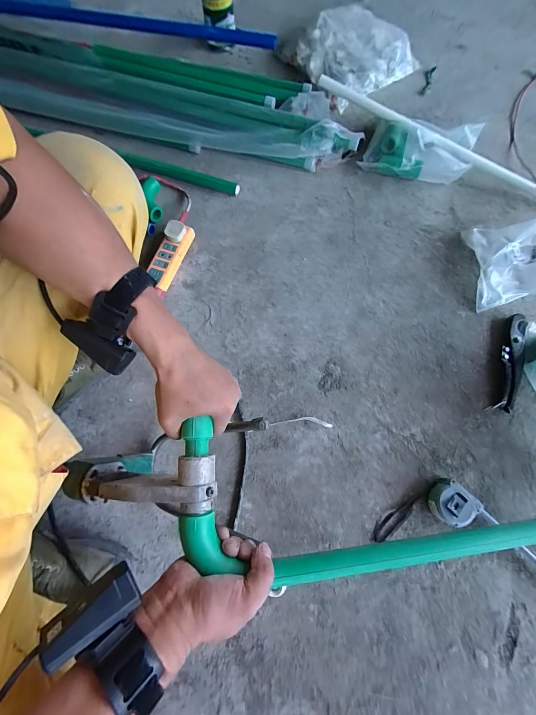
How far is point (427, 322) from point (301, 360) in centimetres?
26.0

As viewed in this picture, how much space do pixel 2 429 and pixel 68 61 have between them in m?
0.995

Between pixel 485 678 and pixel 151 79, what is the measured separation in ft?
4.330

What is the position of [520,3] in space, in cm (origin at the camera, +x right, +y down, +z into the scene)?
(69.6, -97.4, 82.4)

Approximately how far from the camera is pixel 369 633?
45.6 centimetres

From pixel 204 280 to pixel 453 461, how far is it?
585mm

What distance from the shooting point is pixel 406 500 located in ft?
1.649

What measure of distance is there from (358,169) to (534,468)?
690 mm

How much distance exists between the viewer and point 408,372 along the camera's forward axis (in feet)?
1.851

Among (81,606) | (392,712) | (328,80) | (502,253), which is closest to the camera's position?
(81,606)

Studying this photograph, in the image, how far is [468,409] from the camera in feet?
1.767

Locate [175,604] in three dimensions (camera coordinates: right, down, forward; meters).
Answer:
(-0.082, 0.219, 0.265)

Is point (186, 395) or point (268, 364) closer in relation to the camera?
point (186, 395)

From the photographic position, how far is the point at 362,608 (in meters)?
0.467

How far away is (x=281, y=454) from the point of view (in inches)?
21.13

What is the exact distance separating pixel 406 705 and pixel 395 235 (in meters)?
0.799

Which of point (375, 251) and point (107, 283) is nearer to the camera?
point (107, 283)

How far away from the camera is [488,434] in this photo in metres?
0.525

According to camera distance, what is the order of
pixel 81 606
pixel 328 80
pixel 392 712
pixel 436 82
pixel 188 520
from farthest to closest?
pixel 436 82, pixel 328 80, pixel 392 712, pixel 188 520, pixel 81 606

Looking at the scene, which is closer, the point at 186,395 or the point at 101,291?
the point at 101,291

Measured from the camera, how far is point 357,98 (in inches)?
27.33

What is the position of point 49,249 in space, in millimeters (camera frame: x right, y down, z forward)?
(-182, -90, 249)

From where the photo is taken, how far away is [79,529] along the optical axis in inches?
19.90
